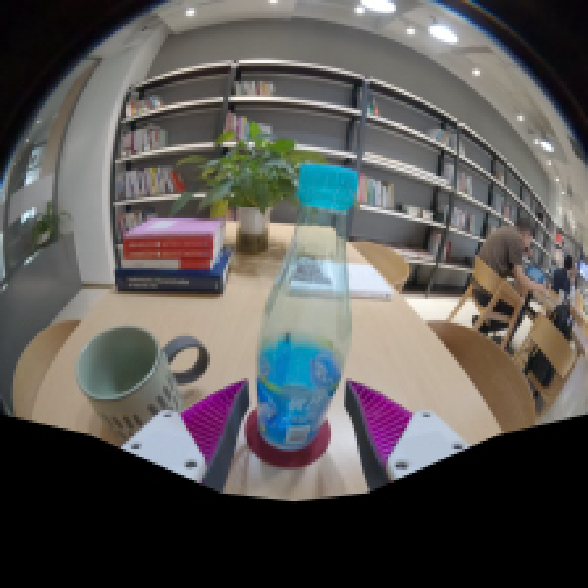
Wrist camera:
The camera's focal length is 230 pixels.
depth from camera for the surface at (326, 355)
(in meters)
0.129 m

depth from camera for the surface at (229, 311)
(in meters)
0.384 m

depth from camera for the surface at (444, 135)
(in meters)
1.438 m

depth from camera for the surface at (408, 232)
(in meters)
2.186 m

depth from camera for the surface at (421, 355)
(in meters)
0.321 m

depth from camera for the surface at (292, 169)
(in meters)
0.463 m

